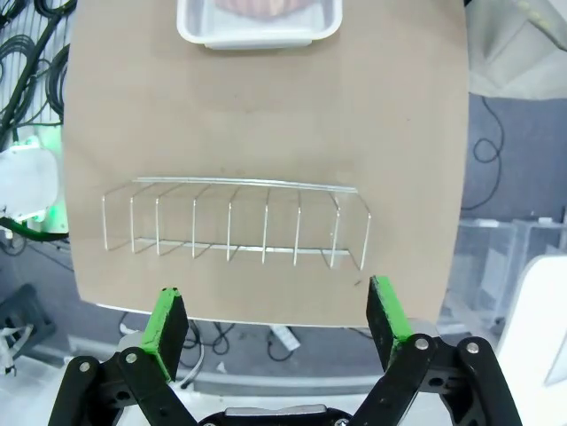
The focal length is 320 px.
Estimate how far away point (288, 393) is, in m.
1.547
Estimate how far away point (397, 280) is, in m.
0.433
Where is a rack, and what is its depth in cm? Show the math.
Location: (268, 217)
Opposite edges: (233, 259), (238, 178)
Size in the image = sqrt((238 - 233)**2 + (259 - 178)**2) = 81 px
True size ~ 10.9 cm
Distance = focal length * true size / size in the image = 320 * 10.9 / 81 = 43.1 cm
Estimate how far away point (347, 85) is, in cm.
38.7
